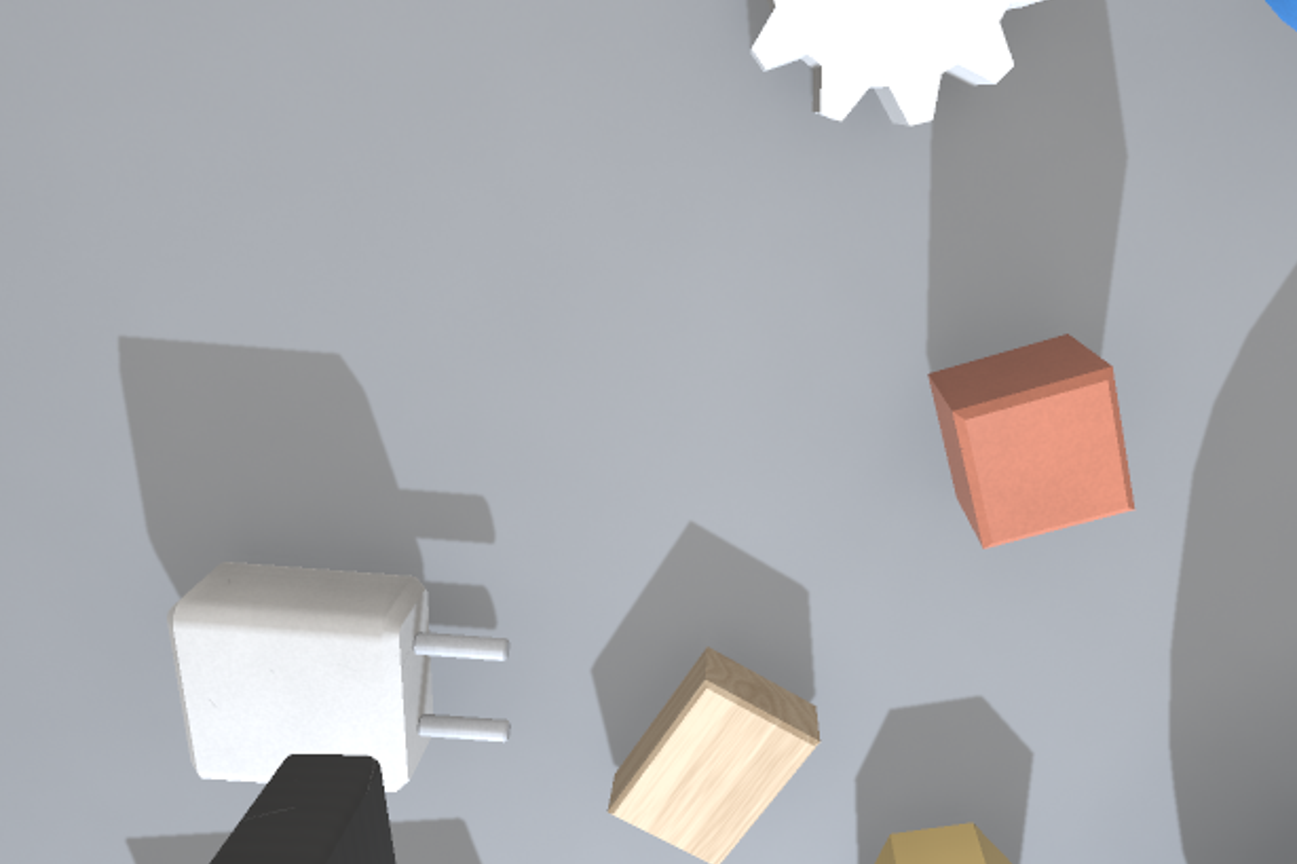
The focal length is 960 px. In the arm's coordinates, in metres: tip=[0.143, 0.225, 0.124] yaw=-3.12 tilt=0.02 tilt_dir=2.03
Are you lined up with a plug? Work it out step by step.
Plug: pixel (313, 670)
Going straight down, the gripper lands at: (795, 479)
Gap right in the picture ≈ -0.088 m
Gap up in the picture ≈ -0.030 m
Picture right, in the arm's axes = (cos(yaw), sin(yaw)) = (cos(-3.12), sin(-3.12)) = (-1.000, -0.022)
Picture up, in the arm's axes = (-sin(yaw), cos(yaw)) = (0.022, -1.000)
Move = gap right × picture right + gap up × picture up = -0.088 × (-1.000, -0.022) + (-0.030) × (0.022, -1.000) = (0.087, 0.032) m
Target = tip + move = (0.143, 0.225) + (0.087, 0.032) = (0.230, 0.257) m
Length of the move = √(0.087² + 0.032²) = 0.093 m
Lined up (within 0.02 m)? 0.093 ≥ 0.02, so no
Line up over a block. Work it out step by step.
Block: pixel (1034, 440)
Going straight down, the gripper lands at: (795, 479)
Gap right in the picture ≈ 0.035 m
Gap up in the picture ≈ 0.017 m
Picture right, in the arm's axes = (cos(yaw), sin(yaw)) = (cos(-3.12), sin(-3.12)) = (-1.000, -0.022)
Picture up, in the arm's axes = (-sin(yaw), cos(yaw)) = (0.022, -1.000)
Move = gap right × picture right + gap up × picture up = 0.035 × (-1.000, -0.022) + 0.017 × (0.022, -1.000) = (-0.035, -0.018) m
Target = tip + move = (0.143, 0.225) + (-0.035, -0.018) = (0.108, 0.207) m
Length of the move = √((-0.035)² + (-0.018)²) = 0.039 m
Lined up to begin with (within 0.02 m)? 0.039 ≥ 0.02, so no
